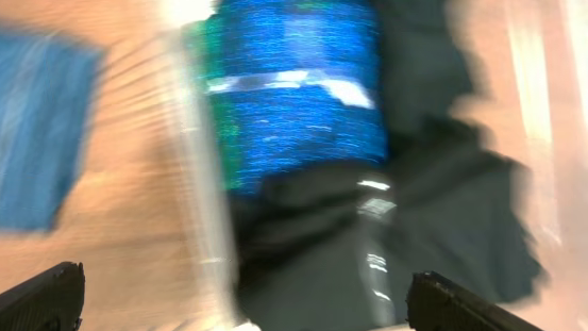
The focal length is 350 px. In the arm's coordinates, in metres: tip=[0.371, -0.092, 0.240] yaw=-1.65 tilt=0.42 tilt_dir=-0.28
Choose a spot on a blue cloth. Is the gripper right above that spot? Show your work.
Blue cloth: at (0, 83)
Where the gripper would land: (225, 183)
Error right in the picture: about -0.197 m
Error up in the picture: about 0.090 m
Picture right, in the arm's axes = (cos(yaw), sin(yaw)) = (cos(-1.65), sin(-1.65)) = (-0.079, -0.997)
Picture up, in the arm's axes = (-sin(yaw), cos(yaw)) = (0.997, -0.079)
Move = error right * picture right + error up * picture up = -0.197 * (-0.079, -0.997) + 0.090 * (0.997, -0.079) = (0.105, 0.189) m
Goal = tip + move = (0.371, -0.092) + (0.105, 0.189) = (0.476, 0.097) m
Length of the move = sqrt(0.105^2 + 0.189^2) = 0.216 m
Lined up (within 0.02 m)? 0.216 >= 0.02, so no
